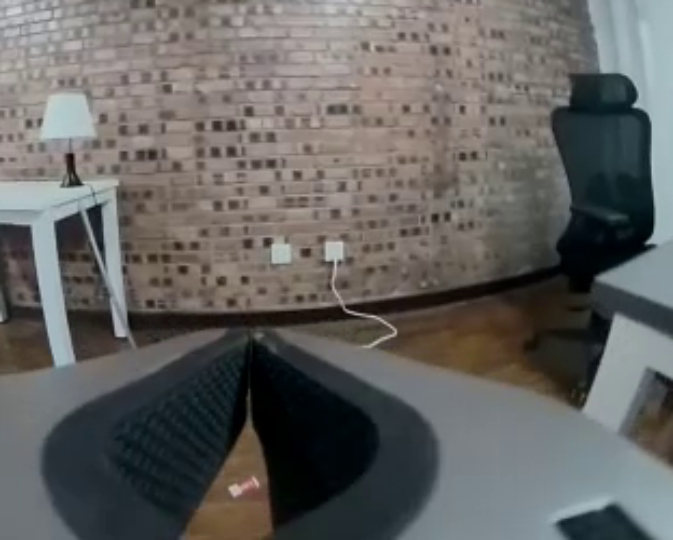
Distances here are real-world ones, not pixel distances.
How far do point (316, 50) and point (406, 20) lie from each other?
49.6cm

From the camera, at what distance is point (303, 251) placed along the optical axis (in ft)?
4.968

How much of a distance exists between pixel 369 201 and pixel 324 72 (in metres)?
0.633

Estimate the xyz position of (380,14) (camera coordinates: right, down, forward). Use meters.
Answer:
(0.269, -1.146, 1.213)

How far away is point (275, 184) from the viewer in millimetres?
1368

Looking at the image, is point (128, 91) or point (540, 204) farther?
point (540, 204)

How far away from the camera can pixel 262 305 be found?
1.553 m

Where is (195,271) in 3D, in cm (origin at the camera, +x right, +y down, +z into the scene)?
(-63.2, 2.8, 140.8)

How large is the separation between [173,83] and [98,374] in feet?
4.679

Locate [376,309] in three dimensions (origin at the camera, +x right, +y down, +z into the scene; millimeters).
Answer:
(200, 202, 1727)

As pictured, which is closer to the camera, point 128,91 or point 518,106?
point 128,91

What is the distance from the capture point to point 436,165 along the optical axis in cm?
155.5

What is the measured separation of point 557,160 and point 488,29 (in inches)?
34.58

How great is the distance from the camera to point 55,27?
2.619ft

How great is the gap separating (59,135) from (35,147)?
443mm

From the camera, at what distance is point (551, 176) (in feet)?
5.911

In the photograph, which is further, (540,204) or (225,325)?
(540,204)

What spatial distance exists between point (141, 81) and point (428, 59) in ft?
4.473

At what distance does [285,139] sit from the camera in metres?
1.309

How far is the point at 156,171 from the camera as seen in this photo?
1201 mm

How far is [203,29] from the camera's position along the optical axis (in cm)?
102.4
